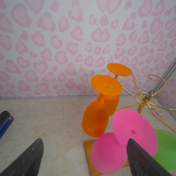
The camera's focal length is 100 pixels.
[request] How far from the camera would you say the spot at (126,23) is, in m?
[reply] Roughly 0.508 metres.
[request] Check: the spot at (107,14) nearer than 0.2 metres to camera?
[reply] no
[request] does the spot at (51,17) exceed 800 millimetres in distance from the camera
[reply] no
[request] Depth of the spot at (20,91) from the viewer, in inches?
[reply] Depth: 22.8 inches.
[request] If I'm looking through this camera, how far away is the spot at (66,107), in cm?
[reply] Depth: 58.8 centimetres.
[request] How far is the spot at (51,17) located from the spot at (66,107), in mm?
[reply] ~431 millimetres
